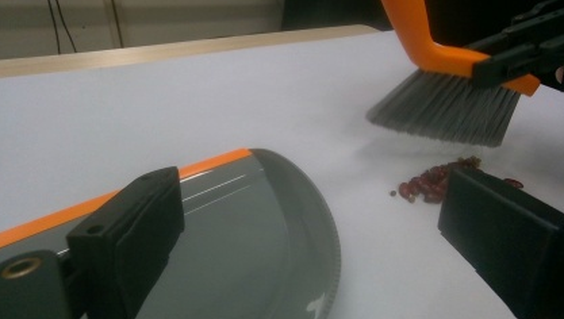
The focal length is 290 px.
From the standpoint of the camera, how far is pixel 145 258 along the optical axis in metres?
0.068

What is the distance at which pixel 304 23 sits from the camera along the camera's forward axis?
1524 mm

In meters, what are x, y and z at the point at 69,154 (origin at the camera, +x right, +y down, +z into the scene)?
(-0.161, -0.004, 0.220)

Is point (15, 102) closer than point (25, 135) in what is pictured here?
No

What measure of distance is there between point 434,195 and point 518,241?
0.633ft

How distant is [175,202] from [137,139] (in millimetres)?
185

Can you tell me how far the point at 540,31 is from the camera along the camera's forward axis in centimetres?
23.1

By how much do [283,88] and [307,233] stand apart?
0.206m

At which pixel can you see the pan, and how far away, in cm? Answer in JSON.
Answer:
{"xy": [265, 227], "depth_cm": 19.3}

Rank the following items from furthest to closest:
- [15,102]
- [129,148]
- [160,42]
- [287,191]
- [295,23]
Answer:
[295,23] > [160,42] > [15,102] > [129,148] > [287,191]

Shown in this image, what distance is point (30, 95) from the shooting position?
269mm

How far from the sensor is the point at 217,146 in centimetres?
25.1

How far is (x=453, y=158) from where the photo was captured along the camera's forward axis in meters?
0.290

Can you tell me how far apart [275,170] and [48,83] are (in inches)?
9.87

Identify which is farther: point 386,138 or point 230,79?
point 230,79

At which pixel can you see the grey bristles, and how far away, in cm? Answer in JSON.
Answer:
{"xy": [444, 106], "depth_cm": 25.0}

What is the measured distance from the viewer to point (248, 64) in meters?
0.390

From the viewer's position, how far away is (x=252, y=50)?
42.8 centimetres

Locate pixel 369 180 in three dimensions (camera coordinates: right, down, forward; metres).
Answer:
(0.074, 0.018, 0.247)
